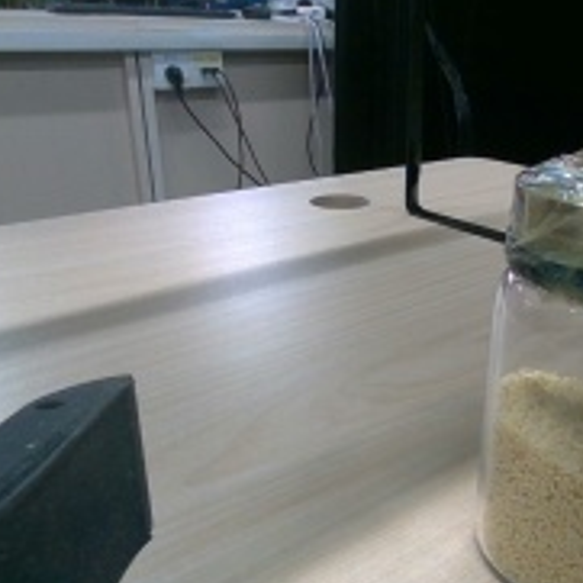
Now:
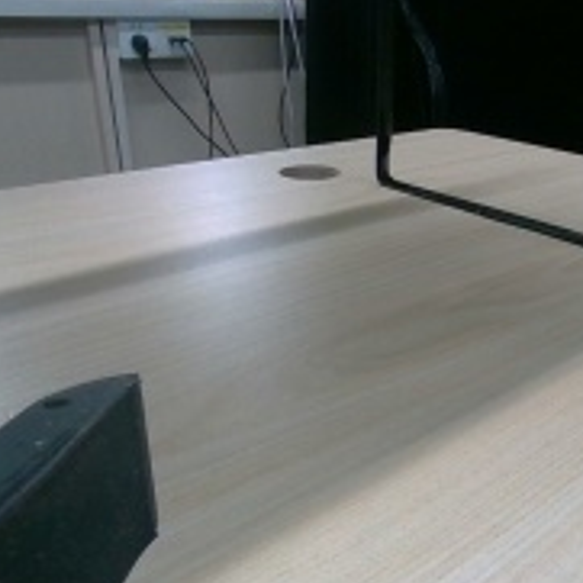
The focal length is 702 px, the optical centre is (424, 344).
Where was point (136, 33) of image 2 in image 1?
[170, 65]
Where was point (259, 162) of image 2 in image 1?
[290, 191]
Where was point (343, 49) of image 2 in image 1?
[370, 79]
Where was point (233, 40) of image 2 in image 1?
[263, 70]
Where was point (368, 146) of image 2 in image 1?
[397, 175]
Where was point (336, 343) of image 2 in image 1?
[368, 372]
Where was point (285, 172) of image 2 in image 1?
[315, 201]
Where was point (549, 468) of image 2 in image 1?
hidden
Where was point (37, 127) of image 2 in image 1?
[73, 155]
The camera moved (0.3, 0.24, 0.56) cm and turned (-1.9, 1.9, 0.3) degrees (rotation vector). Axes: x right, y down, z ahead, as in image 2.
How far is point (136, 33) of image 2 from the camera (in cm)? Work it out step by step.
In image 1: (170, 65)
Lens distortion: small
Without the rotation = (170, 65) rotated by (1.9, -1.9, -0.3) degrees = (138, 35)
Parallax in x = 138 - 136 = 2 px, too small to triangulate
Estimated depth ≈ 153.9 cm
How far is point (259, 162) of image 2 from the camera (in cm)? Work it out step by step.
In image 1: (290, 191)
Lens distortion: small
Without the rotation = (290, 191) rotated by (1.9, -1.9, -0.3) degrees = (264, 166)
Parallax in x = 264 - 259 = 5 px, too small to triangulate
Estimated depth ≈ 58.4 cm
